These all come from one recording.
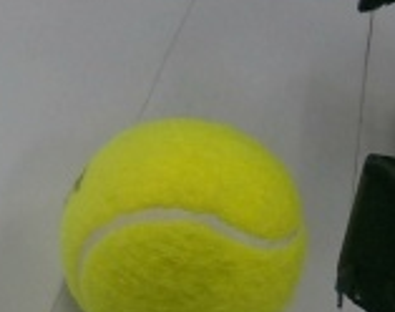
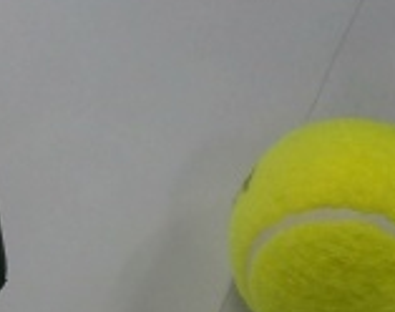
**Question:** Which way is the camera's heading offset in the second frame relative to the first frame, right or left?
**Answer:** left

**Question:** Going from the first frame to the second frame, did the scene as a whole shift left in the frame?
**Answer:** no

